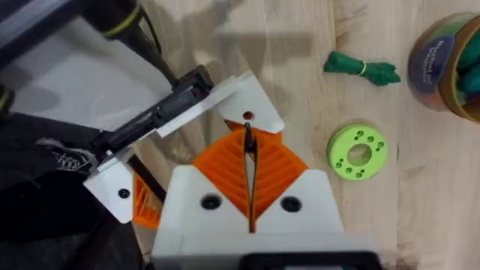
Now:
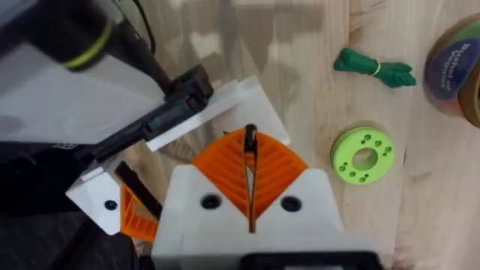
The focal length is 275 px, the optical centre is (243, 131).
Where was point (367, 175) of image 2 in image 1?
[362, 170]
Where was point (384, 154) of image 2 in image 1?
[377, 150]
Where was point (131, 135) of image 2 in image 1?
[143, 124]
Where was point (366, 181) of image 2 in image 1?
[362, 176]
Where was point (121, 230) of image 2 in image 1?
[133, 218]
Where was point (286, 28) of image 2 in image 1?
[277, 35]
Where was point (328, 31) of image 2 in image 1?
[316, 36]
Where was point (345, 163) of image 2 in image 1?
[341, 160]
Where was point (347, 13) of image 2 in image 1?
[332, 20]
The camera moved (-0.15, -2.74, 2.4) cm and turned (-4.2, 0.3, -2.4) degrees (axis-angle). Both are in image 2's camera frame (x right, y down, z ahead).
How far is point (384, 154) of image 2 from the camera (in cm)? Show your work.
Match in image 1: (377, 150)
Lens distortion: small
With the camera's turn undone = (377, 150) rotated by (4.2, -0.3, 2.4) degrees = (374, 135)
Parallax in y = 135 - 154 = -19 px
Pixels from centre = 135 - 131 = 4 px
Depth = (focal length × move down - pixels from centre × move ahead) / parallax = (275 × (-2.74) - 4 × 2.4) / (-19) = (-753.5 - 9.6) / (-19) = -763.1 / (-19) = 40.2 cm
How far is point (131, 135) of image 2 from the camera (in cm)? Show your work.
Match in image 1: (143, 124)
Lens distortion: small
With the camera's turn undone = (143, 124) rotated by (4.2, -0.3, 2.4) degrees = (142, 99)
Parallax in y = 99 - 135 = -36 px
Pixels from centre = 99 - 131 = -32 px
Depth = (focal length × move down - pixels from centre × move ahead) / parallax = (275 × (-2.74) - (-32) × 2.4) / (-36) = (-753.5 - (-76.8)) / (-36) = -676.7 / (-36) = 18.8 cm
